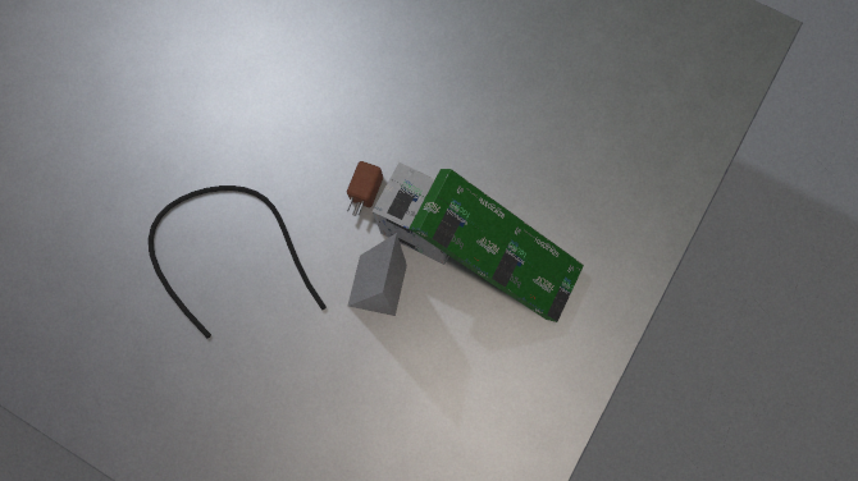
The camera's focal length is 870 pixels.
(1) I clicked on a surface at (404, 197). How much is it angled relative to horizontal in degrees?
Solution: 0
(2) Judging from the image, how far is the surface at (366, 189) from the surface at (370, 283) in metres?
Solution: 0.123
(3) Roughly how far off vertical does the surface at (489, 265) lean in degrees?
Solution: 53
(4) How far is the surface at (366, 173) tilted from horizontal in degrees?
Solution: 0
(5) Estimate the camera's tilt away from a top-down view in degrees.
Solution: 14
